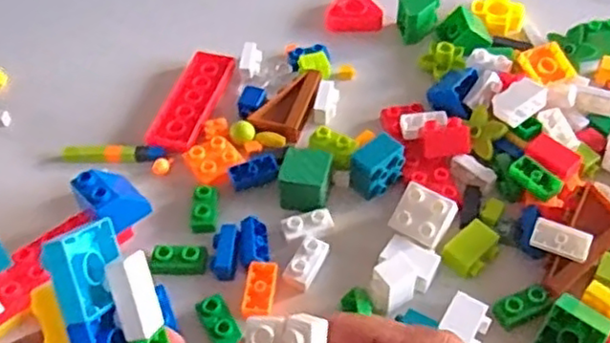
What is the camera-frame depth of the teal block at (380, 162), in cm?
44.0
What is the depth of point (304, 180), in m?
0.418
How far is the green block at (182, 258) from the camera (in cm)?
40.1
